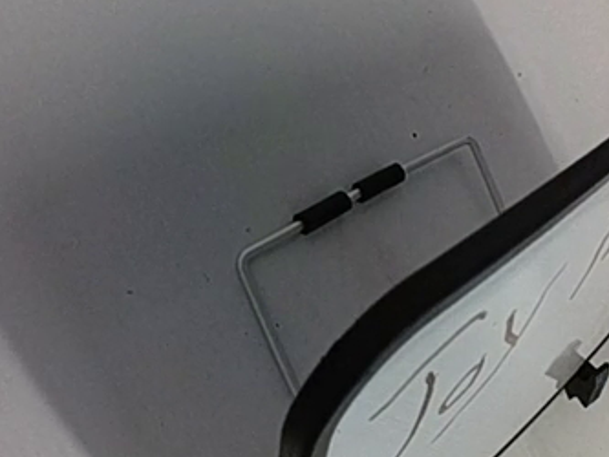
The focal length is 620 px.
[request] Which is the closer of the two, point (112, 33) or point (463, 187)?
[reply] point (112, 33)
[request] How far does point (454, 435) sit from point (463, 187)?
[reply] 7.8 in
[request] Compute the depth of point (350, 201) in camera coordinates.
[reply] 11.4 in
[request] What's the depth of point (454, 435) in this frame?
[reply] 6.1 in
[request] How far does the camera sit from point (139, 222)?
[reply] 9.8 in
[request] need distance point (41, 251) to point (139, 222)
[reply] 1.7 in
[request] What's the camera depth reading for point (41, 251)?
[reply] 9.1 in
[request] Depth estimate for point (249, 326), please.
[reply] 10.4 in
